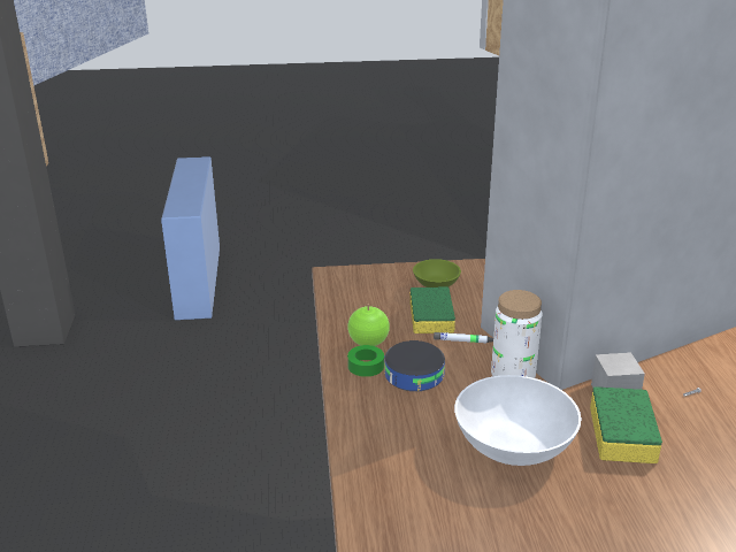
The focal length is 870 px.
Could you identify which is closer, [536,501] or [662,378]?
[536,501]

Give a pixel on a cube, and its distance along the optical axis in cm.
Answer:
[616,372], 115.9 cm

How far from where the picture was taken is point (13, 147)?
7.844 ft

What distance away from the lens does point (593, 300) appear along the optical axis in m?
1.160

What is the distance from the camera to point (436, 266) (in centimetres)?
149.4

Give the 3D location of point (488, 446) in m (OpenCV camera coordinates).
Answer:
(0.143, 0.203, 1.029)

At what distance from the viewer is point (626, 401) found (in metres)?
1.127

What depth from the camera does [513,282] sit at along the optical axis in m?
1.243

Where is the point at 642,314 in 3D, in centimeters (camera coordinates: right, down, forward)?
(38.8, 5.4, 122.4)

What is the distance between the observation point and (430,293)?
1389mm

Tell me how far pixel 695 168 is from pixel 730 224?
5.57 inches

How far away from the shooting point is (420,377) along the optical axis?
1191mm

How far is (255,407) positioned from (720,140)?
1597mm

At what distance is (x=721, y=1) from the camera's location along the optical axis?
3.396 feet

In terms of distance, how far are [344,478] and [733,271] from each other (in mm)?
666

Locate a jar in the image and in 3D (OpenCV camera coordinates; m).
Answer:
(516, 334), at (0.201, 0.078, 1.168)

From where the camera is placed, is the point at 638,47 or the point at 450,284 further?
the point at 450,284

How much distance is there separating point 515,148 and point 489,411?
35.2cm

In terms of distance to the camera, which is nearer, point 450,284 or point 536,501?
point 536,501

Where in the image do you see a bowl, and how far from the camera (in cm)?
(436, 273), 149.2 cm
